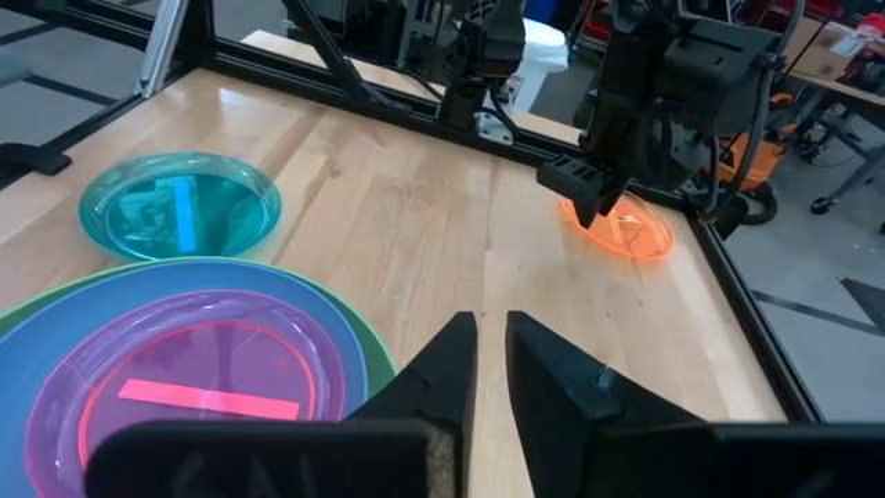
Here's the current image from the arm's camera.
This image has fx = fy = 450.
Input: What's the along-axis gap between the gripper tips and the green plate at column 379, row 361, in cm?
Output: 14.6 centimetres forward.
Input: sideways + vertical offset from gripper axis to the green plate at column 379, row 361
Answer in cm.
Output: It's 5.2 centimetres left and 11.1 centimetres down in the gripper's frame.
